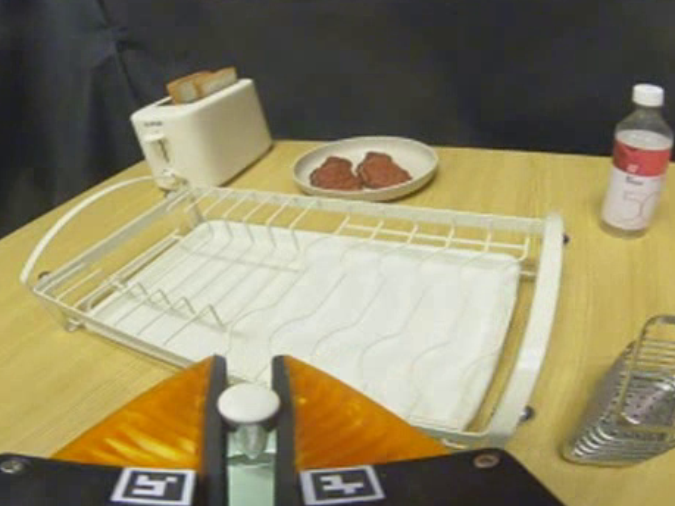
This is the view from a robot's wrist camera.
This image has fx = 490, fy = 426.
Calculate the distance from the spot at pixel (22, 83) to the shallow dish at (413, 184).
81.5 cm

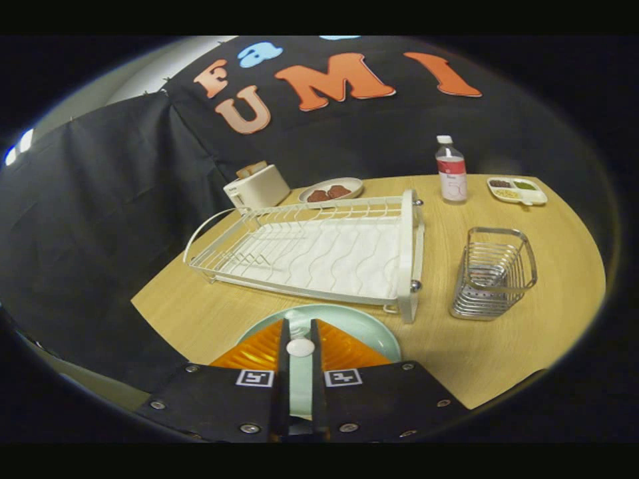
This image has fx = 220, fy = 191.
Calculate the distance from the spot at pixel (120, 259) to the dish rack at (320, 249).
90.0 cm

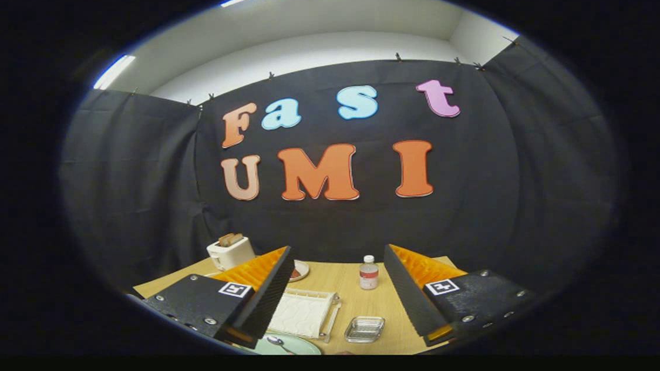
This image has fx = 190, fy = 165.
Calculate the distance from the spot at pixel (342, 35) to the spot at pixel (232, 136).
82.5 cm

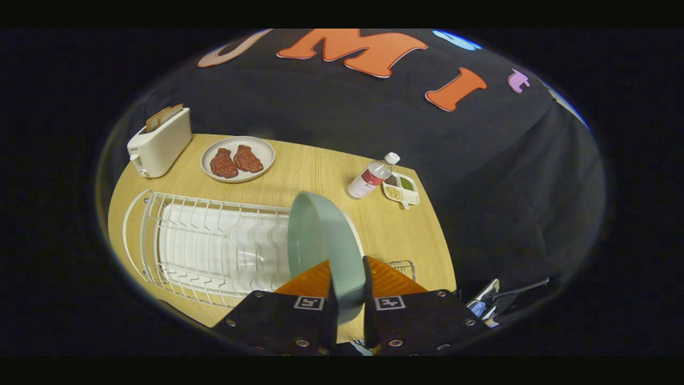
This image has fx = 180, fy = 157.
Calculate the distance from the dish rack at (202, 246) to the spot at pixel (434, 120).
73.2 cm

